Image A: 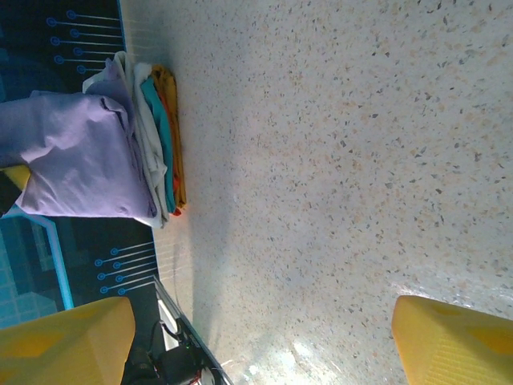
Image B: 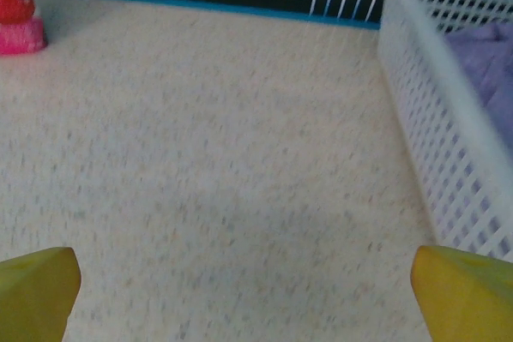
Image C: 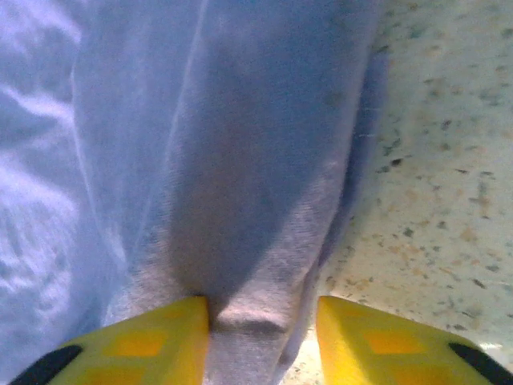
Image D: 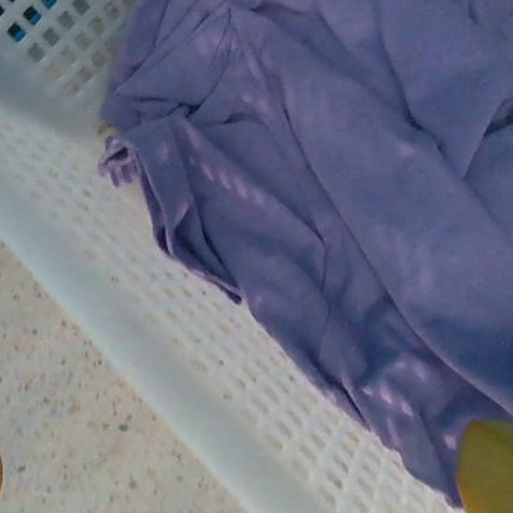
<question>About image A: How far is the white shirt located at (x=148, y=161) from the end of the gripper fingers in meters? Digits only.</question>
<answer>0.377</answer>
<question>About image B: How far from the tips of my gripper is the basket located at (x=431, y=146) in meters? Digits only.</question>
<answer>0.182</answer>
